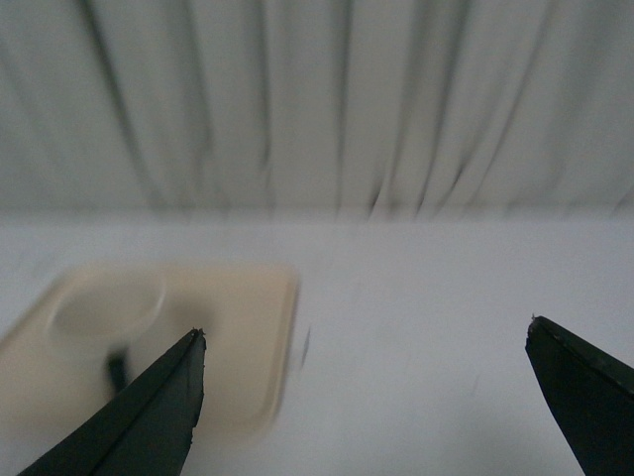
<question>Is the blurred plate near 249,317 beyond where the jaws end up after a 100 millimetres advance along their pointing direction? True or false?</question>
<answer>True</answer>
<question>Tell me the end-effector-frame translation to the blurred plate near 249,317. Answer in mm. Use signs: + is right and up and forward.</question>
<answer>[-84, -219, 259]</answer>
